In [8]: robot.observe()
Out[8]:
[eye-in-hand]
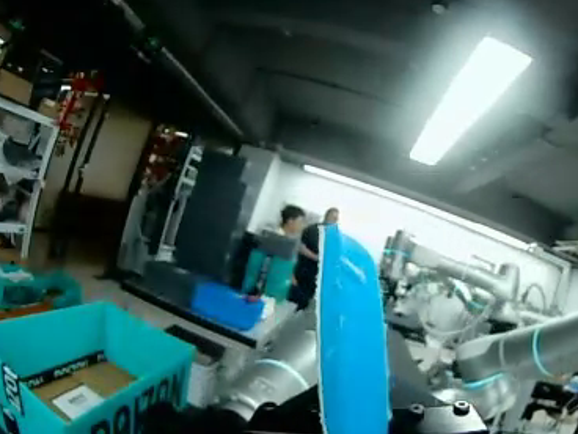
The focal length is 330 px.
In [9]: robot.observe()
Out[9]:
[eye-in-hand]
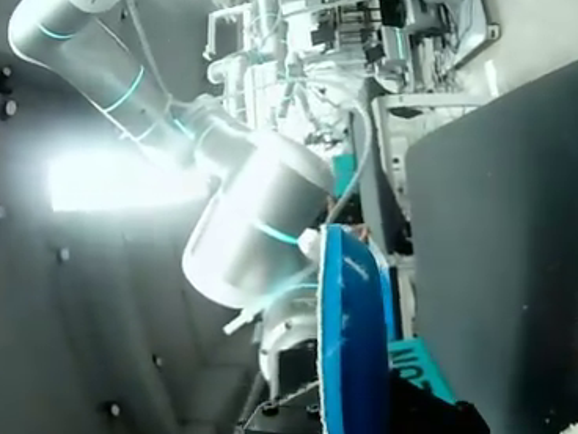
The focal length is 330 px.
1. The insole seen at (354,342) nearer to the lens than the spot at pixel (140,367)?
Yes.
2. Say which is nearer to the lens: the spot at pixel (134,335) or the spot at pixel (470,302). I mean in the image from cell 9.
Comparing how far the spot at pixel (134,335) and the spot at pixel (470,302) are from the camera, the nearer is the spot at pixel (470,302).
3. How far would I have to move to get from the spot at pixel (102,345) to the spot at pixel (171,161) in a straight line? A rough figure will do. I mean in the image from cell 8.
From the spot at pixel (102,345) to the spot at pixel (171,161) it is 12 ft.
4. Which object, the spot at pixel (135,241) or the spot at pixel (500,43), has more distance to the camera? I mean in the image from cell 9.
Between the spot at pixel (135,241) and the spot at pixel (500,43), the object deeper in the scene is the spot at pixel (135,241).
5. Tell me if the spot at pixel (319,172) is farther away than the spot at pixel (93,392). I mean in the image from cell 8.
Yes.
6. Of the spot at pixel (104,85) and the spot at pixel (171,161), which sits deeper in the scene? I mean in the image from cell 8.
Of the two, the spot at pixel (104,85) and the spot at pixel (171,161), the farther is the spot at pixel (171,161).
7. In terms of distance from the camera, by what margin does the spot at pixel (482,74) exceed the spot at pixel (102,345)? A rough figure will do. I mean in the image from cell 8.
How much farther the spot at pixel (482,74) is than the spot at pixel (102,345) from the camera: 3 ft.
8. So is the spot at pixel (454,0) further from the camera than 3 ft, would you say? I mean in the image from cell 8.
Yes.
